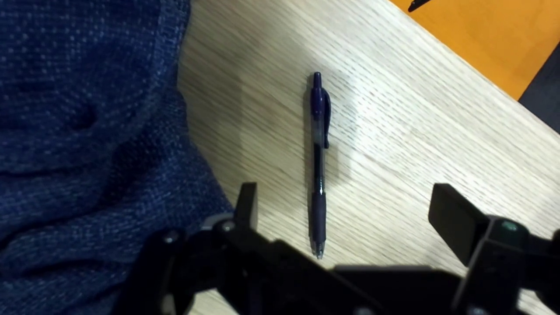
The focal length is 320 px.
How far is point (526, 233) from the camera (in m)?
0.112
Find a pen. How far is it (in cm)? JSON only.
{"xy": [318, 166], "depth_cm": 24.3}
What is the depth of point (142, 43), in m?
0.159
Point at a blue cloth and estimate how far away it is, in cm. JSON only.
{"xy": [87, 166], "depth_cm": 15.3}
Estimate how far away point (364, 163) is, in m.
0.252
